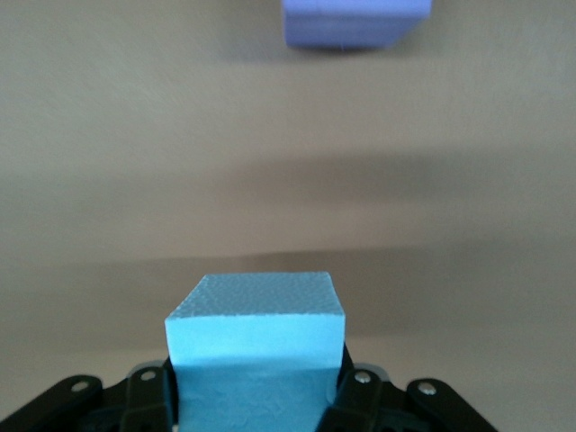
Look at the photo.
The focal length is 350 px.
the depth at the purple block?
approximately 15.2 centimeters
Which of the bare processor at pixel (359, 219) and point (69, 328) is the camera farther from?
no bare processor visible
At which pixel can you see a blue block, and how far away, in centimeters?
(256, 346), 11.4 centimeters
